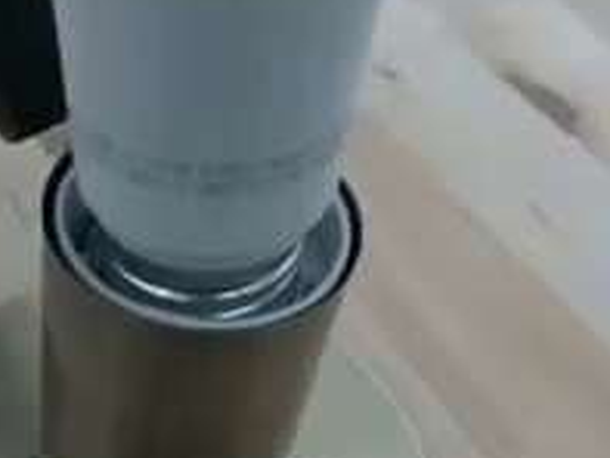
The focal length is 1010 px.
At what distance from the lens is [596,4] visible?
343 millimetres

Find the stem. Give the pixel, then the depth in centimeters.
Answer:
(184, 444), 13.3 centimeters

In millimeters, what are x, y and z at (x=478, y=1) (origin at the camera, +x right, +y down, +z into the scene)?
(50, -68, 333)

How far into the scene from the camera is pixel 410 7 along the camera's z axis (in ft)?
1.06

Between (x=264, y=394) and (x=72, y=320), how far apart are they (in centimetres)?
2.7

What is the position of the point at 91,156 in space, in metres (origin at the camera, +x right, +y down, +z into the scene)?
(-0.023, -0.008, 0.106)

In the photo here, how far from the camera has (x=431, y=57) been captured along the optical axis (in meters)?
0.31

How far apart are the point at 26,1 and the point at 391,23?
179mm

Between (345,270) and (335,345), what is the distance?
0.10 m

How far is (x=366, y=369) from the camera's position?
216 millimetres

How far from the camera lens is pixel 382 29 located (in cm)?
31.3

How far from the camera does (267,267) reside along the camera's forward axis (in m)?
0.12

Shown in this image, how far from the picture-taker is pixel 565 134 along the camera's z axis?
291 millimetres

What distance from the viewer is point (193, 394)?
12.4 centimetres
